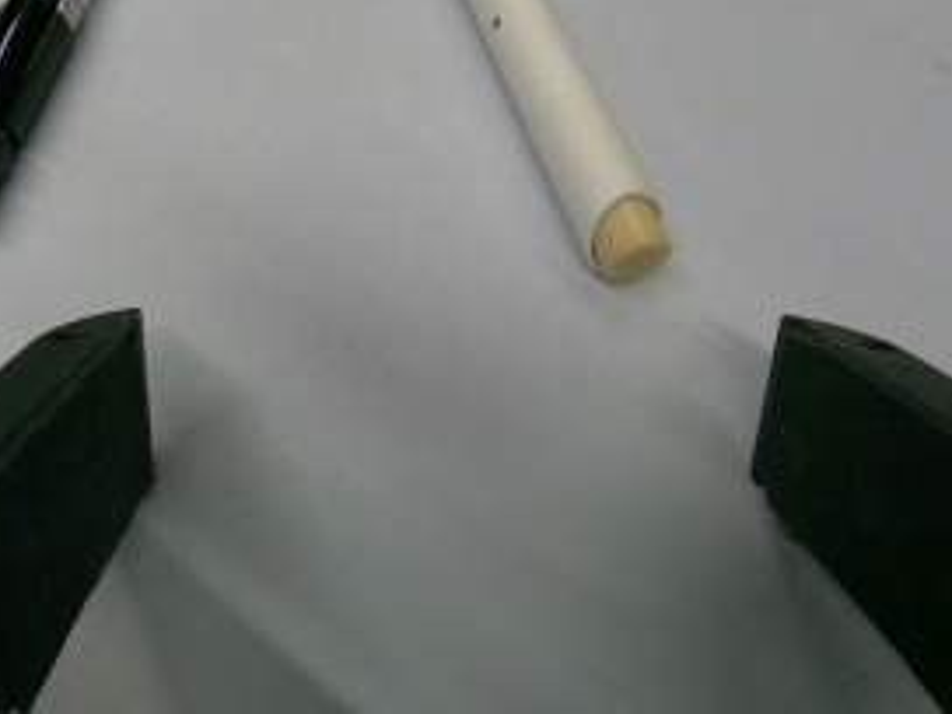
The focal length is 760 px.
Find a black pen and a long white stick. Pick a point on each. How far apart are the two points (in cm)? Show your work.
Black pen: pixel (12, 68), depth ≈ 12.4 cm
Long white stick: pixel (537, 68), depth ≈ 12.2 cm
Offset in the image plane ≈ 8.5 cm
Depth offset = 12.4 - 12.2 = 0.2 cm
Straight-line distance = √(offset in the image plane² + depth offset²) = √(8.5² + 0.2²) = 8.5 cm
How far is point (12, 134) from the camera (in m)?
0.122
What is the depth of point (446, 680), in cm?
9.0
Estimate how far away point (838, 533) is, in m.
0.076
